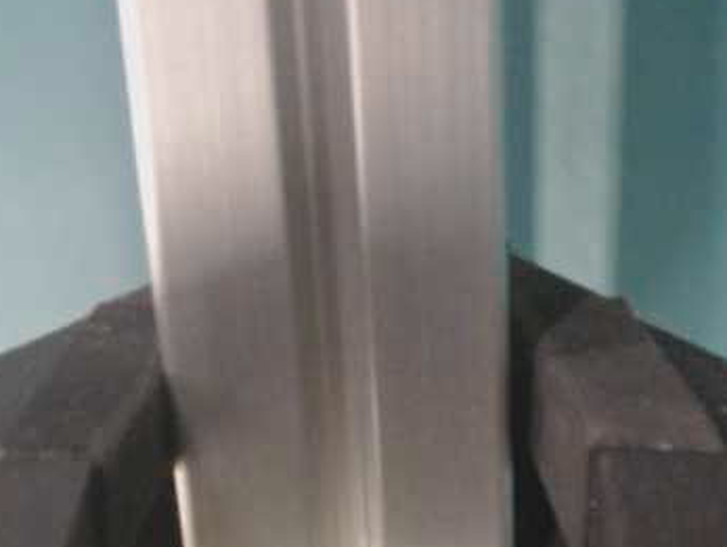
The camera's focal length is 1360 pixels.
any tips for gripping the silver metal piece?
Close the jaws squarely on its two long sides and hold firmly, since the smooth metal could slip.
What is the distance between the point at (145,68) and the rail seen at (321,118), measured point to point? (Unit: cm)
1.5 centimetres
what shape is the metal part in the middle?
It's a long, straight strip with a groove running along its length.
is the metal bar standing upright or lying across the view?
It runs upright through the view, from top to bottom.
